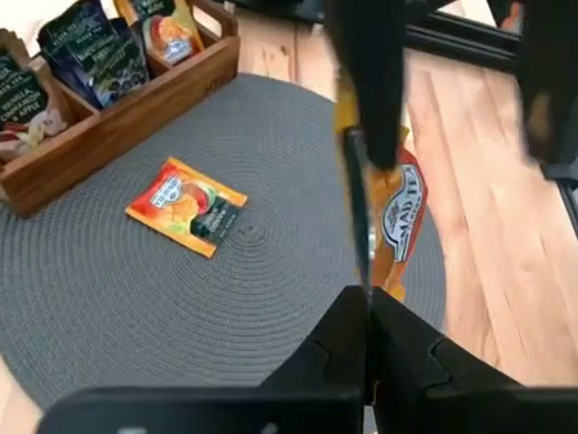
Q1. the orange-yellow tea sachet at [189, 206] how wide
(A) 0.023 m
(B) 0.041 m
(C) 0.072 m
A1. (C) 0.072 m

Q2. Pick the nearer of the wooden tray and the orange-yellow tea sachet at [189, 206].
(A) the wooden tray
(B) the orange-yellow tea sachet
A2. (A) the wooden tray

